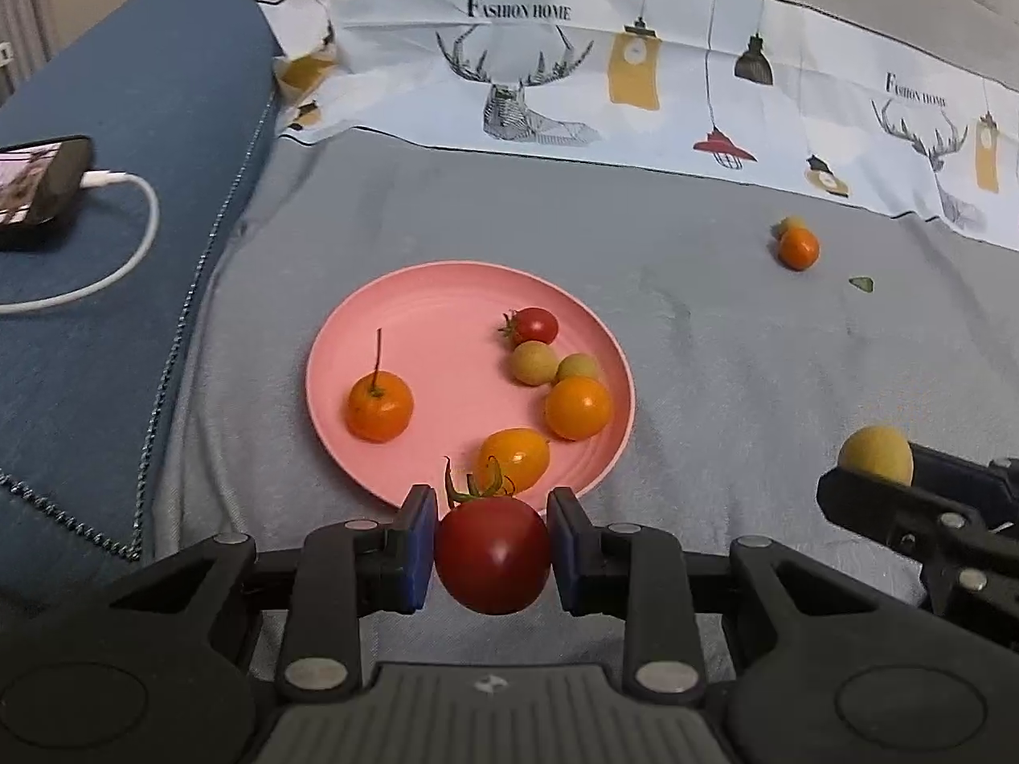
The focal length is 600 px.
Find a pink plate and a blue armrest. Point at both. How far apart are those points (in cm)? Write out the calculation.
Pink plate: pixel (399, 302), depth ≈ 40.6 cm
Blue armrest: pixel (67, 270), depth ≈ 22.5 cm
Gap in the image plane ≈ 13.3 cm
Depth gap = 40.6 - 22.5 = 18.1 cm
Straight-line distance = √(gap in the image plane² + depth gap²) = √(13.3² + 18.1²) = 22.5 cm
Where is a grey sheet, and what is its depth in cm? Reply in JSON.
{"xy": [792, 381], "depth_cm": 41.7}
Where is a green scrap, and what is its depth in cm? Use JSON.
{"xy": [863, 282], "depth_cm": 50.7}
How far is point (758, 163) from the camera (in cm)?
62.1
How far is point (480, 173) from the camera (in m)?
0.544
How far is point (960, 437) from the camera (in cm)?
39.5
